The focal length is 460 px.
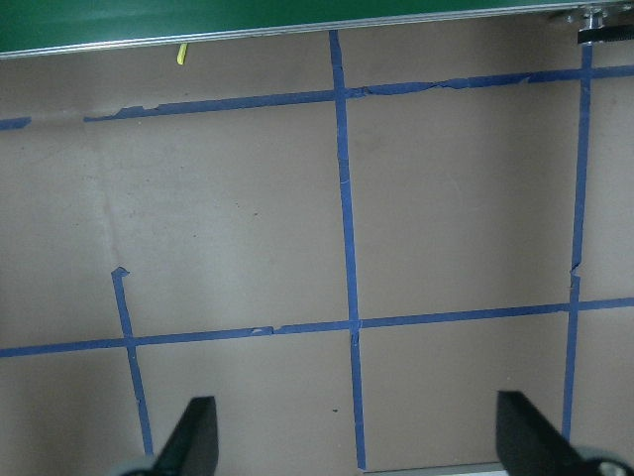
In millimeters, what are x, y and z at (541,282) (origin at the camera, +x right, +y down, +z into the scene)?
(237, 48, 493)

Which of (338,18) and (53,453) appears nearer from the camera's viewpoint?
(338,18)

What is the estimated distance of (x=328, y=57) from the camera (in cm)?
43.6

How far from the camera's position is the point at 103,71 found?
1.430 ft

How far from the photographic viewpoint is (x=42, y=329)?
0.499 meters

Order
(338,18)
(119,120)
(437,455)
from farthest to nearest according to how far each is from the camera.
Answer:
(437,455) > (119,120) > (338,18)

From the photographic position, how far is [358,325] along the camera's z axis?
502 mm

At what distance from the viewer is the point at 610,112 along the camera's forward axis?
0.451m

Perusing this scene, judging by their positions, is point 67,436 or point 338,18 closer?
point 338,18

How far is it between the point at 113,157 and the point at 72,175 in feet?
0.151

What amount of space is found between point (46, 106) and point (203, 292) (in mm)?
238

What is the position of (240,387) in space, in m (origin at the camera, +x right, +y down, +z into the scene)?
(-0.092, 0.170, 0.519)

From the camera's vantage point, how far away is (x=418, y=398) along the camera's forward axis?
52.5 cm

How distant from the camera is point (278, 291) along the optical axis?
0.491 m

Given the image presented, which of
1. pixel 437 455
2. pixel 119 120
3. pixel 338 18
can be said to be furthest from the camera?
pixel 437 455

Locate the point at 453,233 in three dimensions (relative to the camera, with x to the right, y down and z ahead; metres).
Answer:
(0.138, -0.004, 0.479)

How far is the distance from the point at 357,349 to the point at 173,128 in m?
0.302

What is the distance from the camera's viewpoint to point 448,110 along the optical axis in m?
0.449

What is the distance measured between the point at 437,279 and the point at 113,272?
0.344 m

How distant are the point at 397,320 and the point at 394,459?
0.586ft

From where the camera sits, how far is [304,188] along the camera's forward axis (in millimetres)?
465

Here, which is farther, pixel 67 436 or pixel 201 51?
pixel 67 436

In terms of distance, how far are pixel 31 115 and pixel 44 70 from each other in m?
0.045
